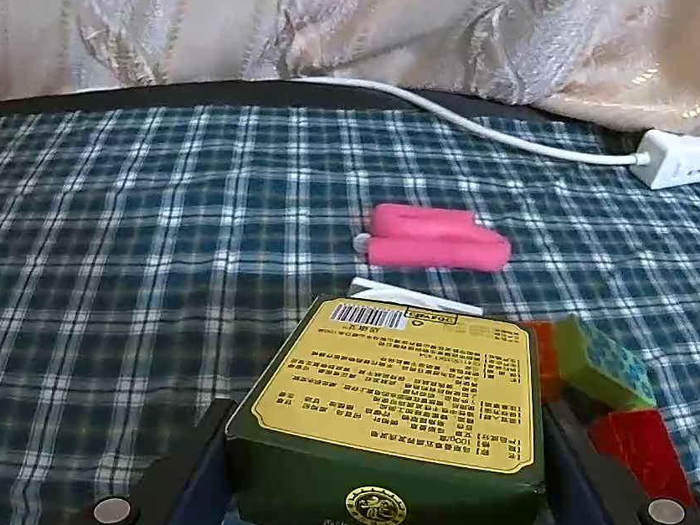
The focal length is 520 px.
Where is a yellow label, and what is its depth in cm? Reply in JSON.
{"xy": [373, 378], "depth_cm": 11.1}
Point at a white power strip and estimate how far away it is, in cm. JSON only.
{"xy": [680, 158], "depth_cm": 38.3}
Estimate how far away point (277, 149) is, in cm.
34.9
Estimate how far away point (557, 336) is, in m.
0.217
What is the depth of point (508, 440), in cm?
9.6
